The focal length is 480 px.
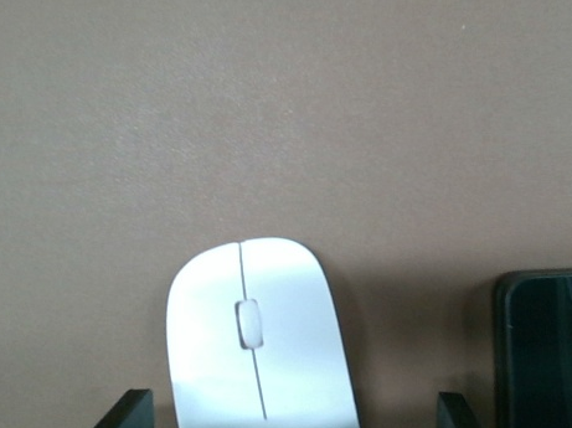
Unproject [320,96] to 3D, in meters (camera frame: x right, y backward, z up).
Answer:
(0.013, -0.175, 0.043)

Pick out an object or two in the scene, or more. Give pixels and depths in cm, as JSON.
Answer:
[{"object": "small glossy white oval mouse", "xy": [264, 385], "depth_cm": 15.8}]

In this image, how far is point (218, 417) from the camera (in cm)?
16.0

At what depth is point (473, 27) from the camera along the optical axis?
0.559 feet

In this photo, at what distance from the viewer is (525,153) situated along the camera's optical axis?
6.63 inches

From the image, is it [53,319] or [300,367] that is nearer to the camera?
[300,367]

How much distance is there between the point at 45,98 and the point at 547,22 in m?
0.186

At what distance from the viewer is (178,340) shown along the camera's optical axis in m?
0.163

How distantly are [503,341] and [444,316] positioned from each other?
2.1 centimetres

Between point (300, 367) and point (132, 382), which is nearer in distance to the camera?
point (300, 367)

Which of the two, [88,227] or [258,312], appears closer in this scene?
[258,312]

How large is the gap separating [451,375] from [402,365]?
18 mm

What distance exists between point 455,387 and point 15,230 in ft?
0.560

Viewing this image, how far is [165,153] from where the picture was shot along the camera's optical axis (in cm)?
17.9

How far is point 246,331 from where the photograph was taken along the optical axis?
160 mm

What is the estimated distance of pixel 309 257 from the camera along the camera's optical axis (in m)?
0.162

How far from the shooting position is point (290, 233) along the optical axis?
0.175m

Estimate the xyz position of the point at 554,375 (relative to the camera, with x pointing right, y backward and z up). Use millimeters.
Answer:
(90, -154, -55)
